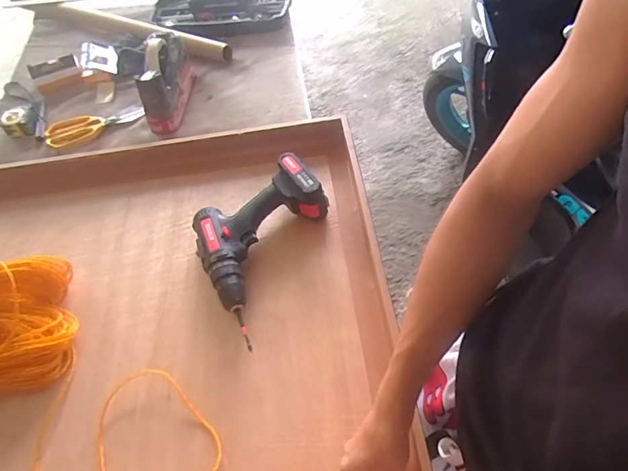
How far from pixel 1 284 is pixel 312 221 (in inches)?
17.79

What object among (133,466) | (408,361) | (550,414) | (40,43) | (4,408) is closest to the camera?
(550,414)

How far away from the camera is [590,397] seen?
23.8cm

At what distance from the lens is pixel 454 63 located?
4.872ft

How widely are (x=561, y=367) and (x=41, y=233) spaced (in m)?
0.790

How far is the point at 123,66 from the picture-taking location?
3.517 ft

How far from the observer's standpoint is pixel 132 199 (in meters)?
0.777

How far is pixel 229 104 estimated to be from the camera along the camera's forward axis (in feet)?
3.077

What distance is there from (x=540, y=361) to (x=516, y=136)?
162mm

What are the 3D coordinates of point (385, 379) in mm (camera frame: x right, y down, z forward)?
(70, 140, 416)

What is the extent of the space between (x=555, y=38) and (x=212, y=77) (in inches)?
32.25

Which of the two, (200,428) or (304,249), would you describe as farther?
(304,249)

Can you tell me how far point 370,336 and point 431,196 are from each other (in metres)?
1.246

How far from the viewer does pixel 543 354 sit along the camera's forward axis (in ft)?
0.964

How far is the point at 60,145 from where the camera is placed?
2.850 ft

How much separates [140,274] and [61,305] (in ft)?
0.401

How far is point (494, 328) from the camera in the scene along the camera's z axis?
0.385 m

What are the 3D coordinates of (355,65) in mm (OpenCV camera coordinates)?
(225, -924, 2331)

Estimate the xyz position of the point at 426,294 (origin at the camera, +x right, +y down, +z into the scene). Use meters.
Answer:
(0.105, 0.055, 0.401)

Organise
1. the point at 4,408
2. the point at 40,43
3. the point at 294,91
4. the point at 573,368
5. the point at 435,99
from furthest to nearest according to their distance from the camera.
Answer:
the point at 435,99
the point at 40,43
the point at 294,91
the point at 4,408
the point at 573,368

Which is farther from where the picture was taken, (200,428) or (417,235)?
(417,235)

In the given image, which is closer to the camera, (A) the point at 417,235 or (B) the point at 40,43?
(B) the point at 40,43

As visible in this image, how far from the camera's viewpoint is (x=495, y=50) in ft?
3.380
